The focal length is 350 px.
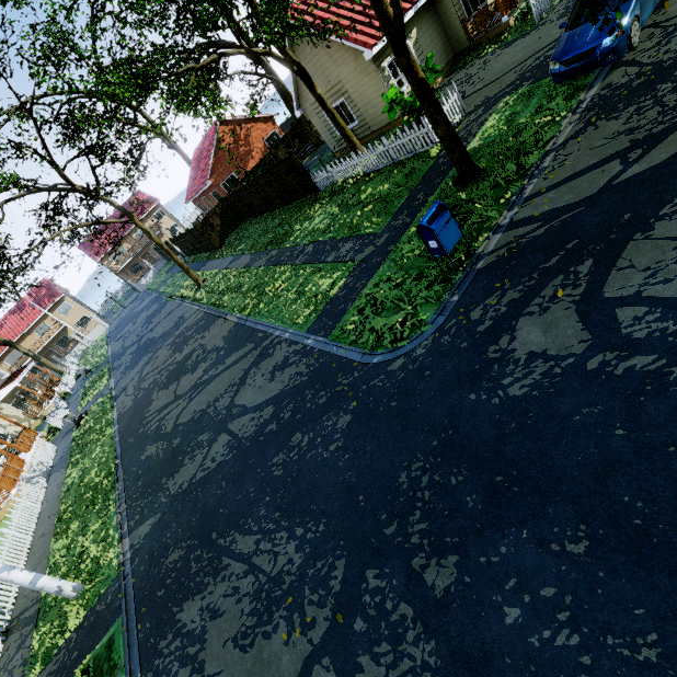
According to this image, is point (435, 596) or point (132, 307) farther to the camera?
point (132, 307)

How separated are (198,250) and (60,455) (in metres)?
20.3

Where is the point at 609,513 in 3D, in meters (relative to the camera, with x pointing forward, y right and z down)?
(3.50, 2.67, 1.72)

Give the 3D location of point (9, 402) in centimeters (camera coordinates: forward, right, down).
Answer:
(2863, -2714, 527)

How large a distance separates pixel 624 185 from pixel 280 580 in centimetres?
858

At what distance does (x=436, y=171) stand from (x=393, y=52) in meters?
4.14

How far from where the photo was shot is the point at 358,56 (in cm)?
1541

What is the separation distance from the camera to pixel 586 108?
8.32 meters

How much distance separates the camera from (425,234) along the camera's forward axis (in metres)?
7.11

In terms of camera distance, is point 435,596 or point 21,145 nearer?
point 435,596

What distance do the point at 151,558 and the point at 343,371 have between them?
19.5 feet

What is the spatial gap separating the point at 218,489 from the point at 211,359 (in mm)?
6519

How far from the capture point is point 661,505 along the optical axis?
3.31m

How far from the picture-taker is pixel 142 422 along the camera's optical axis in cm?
1383

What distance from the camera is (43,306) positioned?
50404mm

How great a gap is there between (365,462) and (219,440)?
4940 millimetres

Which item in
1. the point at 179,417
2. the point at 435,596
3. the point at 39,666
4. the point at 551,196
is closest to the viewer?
the point at 435,596

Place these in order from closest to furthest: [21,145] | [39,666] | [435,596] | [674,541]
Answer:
[674,541] → [435,596] → [39,666] → [21,145]

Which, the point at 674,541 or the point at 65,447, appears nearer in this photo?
the point at 674,541

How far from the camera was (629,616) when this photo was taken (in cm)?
301

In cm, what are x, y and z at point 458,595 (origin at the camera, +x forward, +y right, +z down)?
(384, 130, 279)

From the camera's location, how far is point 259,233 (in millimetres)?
21829

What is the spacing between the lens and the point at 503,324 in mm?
5781
